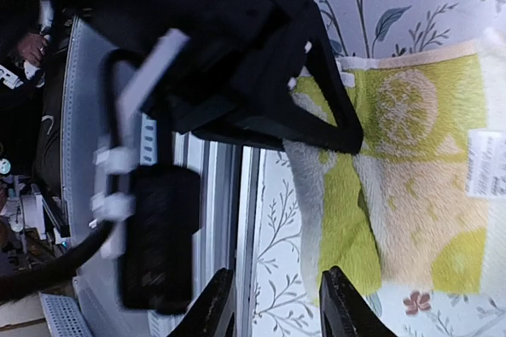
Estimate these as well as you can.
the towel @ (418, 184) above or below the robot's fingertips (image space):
above
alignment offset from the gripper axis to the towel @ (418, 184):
right: 75 millimeters / up: 2 millimeters
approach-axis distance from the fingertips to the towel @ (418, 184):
51 millimeters
